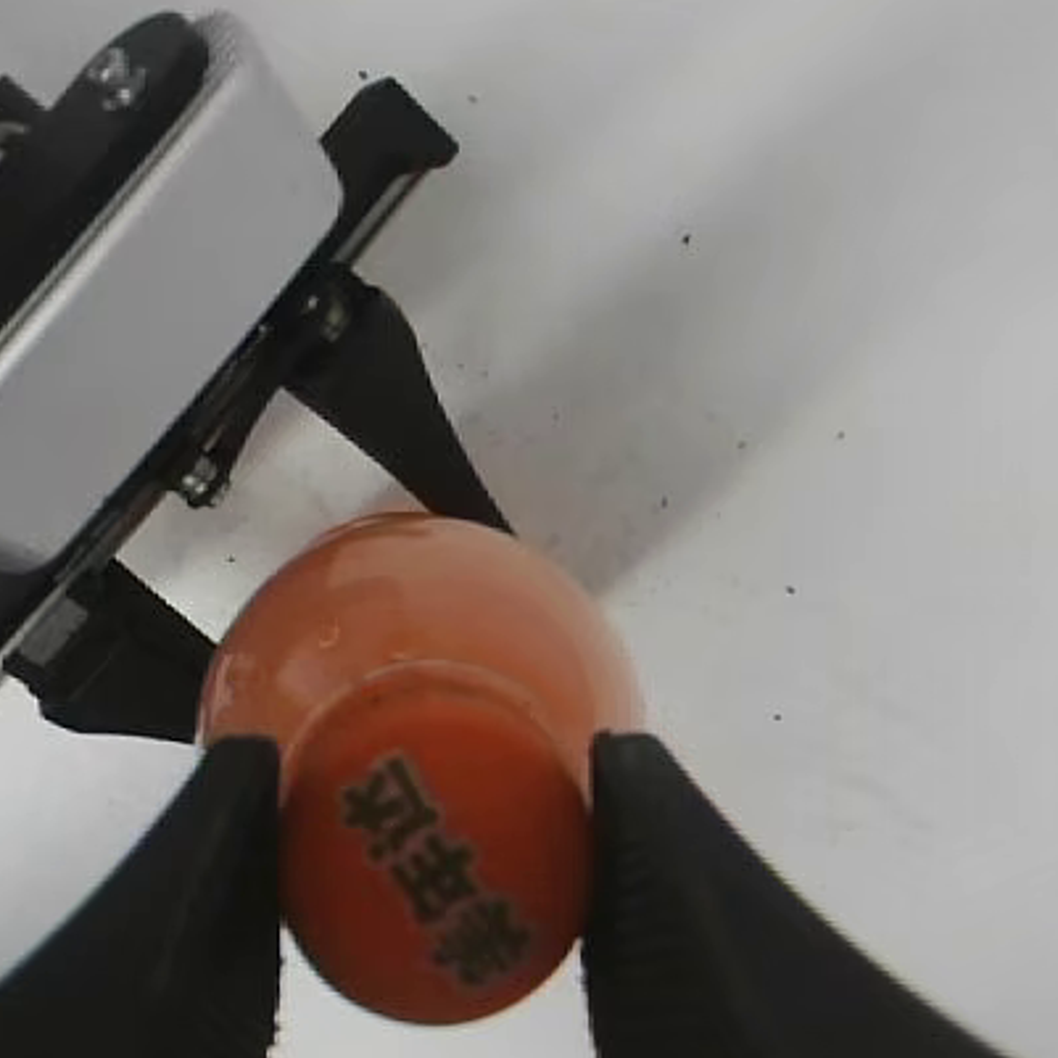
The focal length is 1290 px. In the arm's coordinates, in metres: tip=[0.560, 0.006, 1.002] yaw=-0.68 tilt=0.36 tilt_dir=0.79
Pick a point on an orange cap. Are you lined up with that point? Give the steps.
Orange cap: at (441, 879)
Spot straight below the gripper: (439, 840)
Gap right in the image ~ 0.000 m
Gap up in the image ~ 0.000 m
Image right, in the arm's axes = (cos(yaw), sin(yaw)) = (cos(-0.68), sin(-0.68)) = (0.778, -0.629)
Image up, in the arm's axes = (-sin(yaw), cos(yaw)) = (0.629, 0.778)
Move = gap right * image right + gap up * image up = 0.000 * (0.778, -0.629) + 0.000 * (0.629, 0.778) = (0.000, 0.000) m
Target = tip + move = (0.560, 0.006) + (0.000, 0.000) = (0.560, 0.006) m
Length of the move = sqrt(0.000**2 + 0.000**2) = 0.000 m
Lined up (within 0.02 m)? 0.000 < 0.02, so yes
